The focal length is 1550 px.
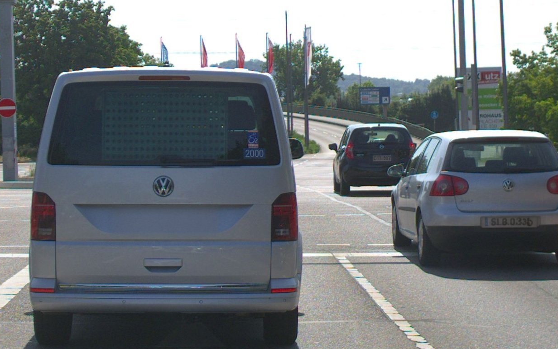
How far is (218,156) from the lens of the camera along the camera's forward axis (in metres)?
9.89

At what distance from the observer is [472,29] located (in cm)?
4945

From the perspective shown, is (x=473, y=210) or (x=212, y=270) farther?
(x=473, y=210)

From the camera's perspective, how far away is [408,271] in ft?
53.4

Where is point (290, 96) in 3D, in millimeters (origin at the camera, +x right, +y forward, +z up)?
(72, 10175, 508)

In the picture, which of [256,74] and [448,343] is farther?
[448,343]

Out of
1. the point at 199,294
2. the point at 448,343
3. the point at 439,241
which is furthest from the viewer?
the point at 439,241

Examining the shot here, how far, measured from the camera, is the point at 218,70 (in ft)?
33.0

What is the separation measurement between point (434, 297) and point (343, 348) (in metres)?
3.34

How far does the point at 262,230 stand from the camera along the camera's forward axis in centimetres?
982

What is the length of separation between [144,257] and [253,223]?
2.37ft

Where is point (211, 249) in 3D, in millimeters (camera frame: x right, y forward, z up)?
(-425, 9761, -468)

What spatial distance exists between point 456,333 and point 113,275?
3.07 m

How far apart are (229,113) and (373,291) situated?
16.2 feet

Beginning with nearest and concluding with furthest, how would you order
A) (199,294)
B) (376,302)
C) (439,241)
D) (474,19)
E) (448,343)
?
(199,294)
(448,343)
(376,302)
(439,241)
(474,19)

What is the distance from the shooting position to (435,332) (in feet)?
38.2

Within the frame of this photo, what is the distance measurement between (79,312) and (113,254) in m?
0.42

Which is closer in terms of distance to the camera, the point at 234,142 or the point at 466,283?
the point at 234,142

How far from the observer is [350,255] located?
1818 centimetres

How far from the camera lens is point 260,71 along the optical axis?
10.3m

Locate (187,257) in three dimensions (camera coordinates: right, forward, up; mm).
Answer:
(-576, 9797, -519)

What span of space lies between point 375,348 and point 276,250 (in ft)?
4.59

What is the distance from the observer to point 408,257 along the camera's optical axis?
59.0 ft
